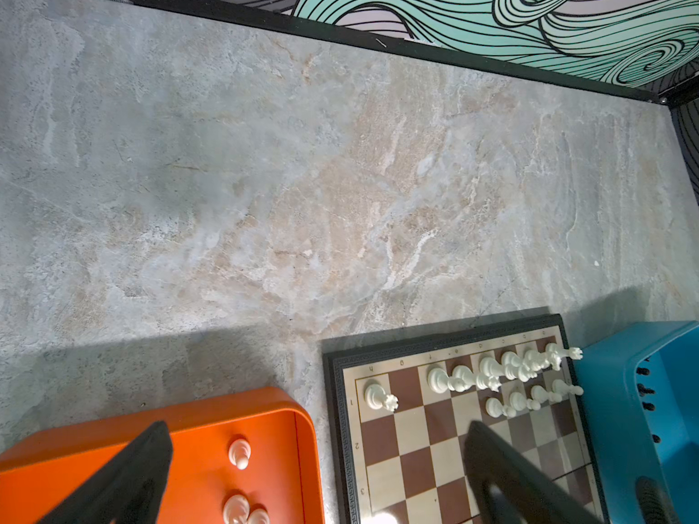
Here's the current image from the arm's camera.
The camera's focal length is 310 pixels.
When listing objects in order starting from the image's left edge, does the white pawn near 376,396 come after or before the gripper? After
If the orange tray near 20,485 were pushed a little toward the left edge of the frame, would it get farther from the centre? Yes
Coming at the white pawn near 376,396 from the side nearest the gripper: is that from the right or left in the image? Left
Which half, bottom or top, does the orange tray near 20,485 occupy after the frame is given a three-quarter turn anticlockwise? Top
